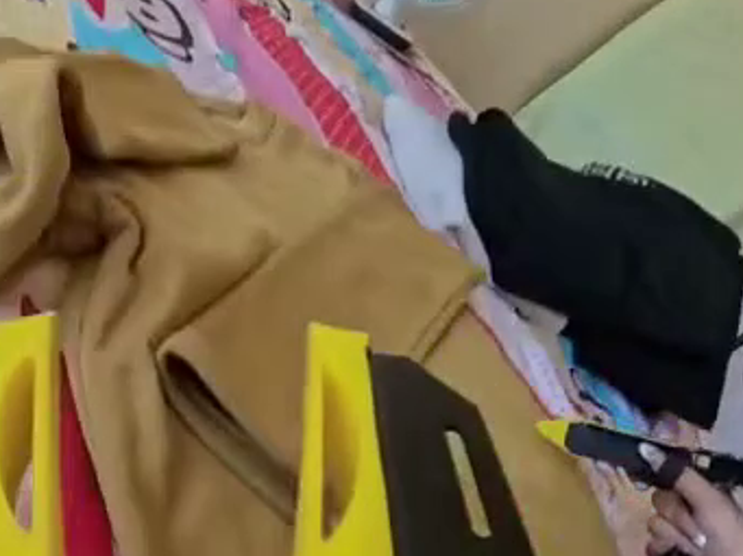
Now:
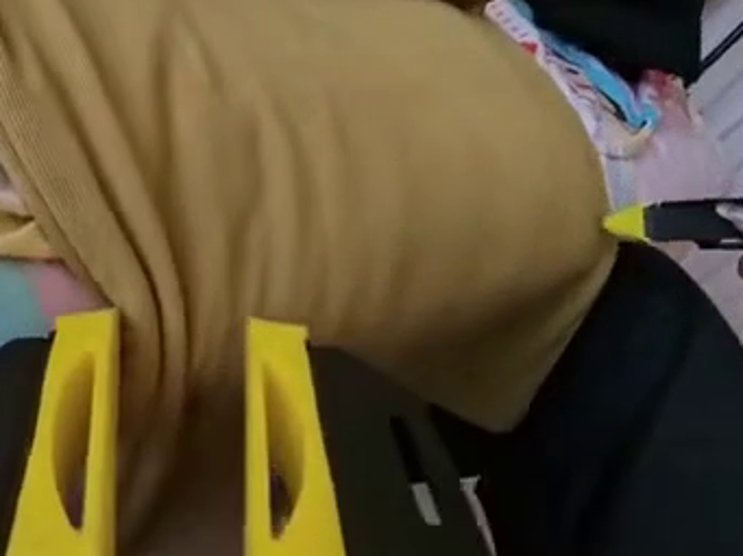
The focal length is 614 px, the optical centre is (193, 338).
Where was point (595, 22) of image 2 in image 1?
[629, 368]
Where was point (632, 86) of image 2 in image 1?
[644, 415]
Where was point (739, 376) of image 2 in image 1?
out of view
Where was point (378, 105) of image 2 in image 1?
out of view
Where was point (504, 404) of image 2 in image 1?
out of view
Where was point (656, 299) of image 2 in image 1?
out of view
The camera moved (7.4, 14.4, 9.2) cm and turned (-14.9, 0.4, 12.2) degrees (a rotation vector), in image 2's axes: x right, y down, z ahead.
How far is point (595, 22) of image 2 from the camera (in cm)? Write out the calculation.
Same point in image 1: (629, 368)
Lens distortion: too large to triangulate
Estimated depth ≈ 70.1 cm
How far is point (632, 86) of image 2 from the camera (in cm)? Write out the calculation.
Same point in image 1: (644, 415)
Lens distortion: too large to triangulate
Estimated depth ≈ 77.0 cm
